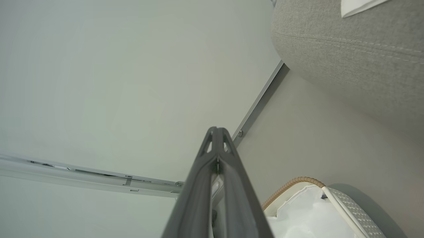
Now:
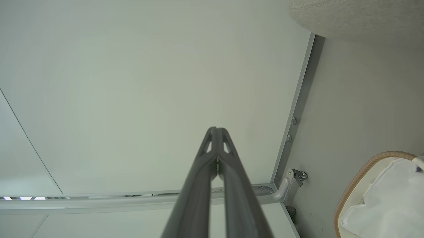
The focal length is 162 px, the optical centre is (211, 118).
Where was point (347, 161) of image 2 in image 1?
[272, 179]
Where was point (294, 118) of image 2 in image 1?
[241, 131]
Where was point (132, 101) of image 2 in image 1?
[81, 57]
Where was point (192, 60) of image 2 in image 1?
[168, 41]
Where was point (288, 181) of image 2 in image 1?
[218, 185]
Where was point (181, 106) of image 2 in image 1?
[139, 83]
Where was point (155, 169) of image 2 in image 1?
[84, 141]
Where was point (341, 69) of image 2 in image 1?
[290, 102]
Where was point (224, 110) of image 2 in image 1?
[182, 103]
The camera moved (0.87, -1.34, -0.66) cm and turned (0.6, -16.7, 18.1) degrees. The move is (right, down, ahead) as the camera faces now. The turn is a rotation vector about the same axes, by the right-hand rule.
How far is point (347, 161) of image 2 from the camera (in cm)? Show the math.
Match in image 1: (272, 179)
Lens distortion: small
Corrected for the turn = (272, 179) rotated by (-0.6, 16.7, -18.1) degrees = (355, 158)
Shift in x = 355 - 347 = 8 px, too small to triangulate
Depth by eye ≈ 51.9 cm
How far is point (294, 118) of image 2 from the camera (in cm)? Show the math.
Match in image 1: (241, 131)
Lens distortion: small
Corrected for the turn = (241, 131) rotated by (-0.6, 16.7, -18.1) degrees = (297, 115)
Shift in x = 297 - 294 = 3 px, too small to triangulate
Depth by eye ≈ 80.4 cm
